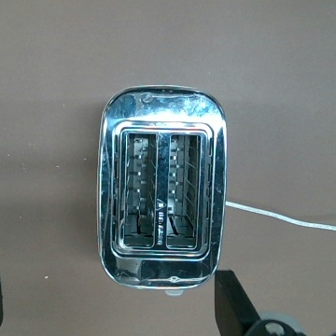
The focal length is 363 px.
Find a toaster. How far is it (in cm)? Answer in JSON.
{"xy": [162, 191], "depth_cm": 42.6}
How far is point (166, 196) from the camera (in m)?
0.426
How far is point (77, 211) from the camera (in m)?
0.616
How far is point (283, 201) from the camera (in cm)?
61.3
